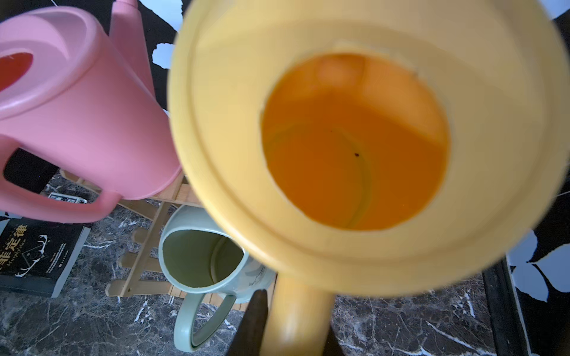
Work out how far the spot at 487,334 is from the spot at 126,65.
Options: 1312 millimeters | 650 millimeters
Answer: 650 millimeters
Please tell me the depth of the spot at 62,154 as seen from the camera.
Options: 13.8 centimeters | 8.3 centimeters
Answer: 13.8 centimeters
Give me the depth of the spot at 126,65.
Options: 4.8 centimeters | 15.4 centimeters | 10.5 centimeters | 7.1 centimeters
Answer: 15.4 centimeters
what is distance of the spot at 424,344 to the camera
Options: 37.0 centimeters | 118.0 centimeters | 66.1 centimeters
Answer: 37.0 centimeters
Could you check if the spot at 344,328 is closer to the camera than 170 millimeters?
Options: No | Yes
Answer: No
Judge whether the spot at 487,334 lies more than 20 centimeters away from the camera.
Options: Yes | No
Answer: Yes
